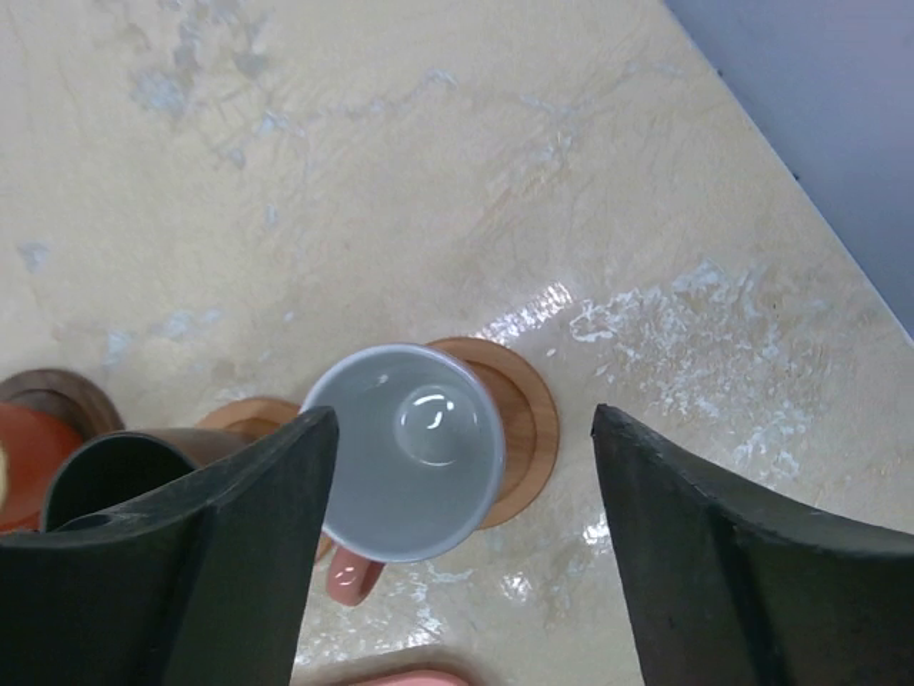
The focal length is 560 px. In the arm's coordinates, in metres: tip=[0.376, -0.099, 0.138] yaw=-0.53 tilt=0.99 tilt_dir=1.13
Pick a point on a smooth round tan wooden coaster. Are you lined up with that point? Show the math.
Smooth round tan wooden coaster: pixel (521, 396)
Going straight down, the gripper lands at: (499, 415)
Error right in the image ≈ 0.010 m
Error up in the image ≈ 0.008 m
Image right, in the arm's axes = (cos(yaw), sin(yaw)) = (cos(-0.53), sin(-0.53)) = (0.863, -0.506)
Image up, in the arm's axes = (-sin(yaw), cos(yaw)) = (0.506, 0.863)
Move = error right · image right + error up · image up = 0.010 · (0.863, -0.506) + 0.008 · (0.506, 0.863) = (0.013, 0.002) m
New position = tip + move = (0.376, -0.099) + (0.013, 0.002) = (0.389, -0.097) m
Length of the move = √(0.013² + 0.002²) = 0.013 m
Lined up (within 0.02 m)? 0.013 < 0.02, so yes
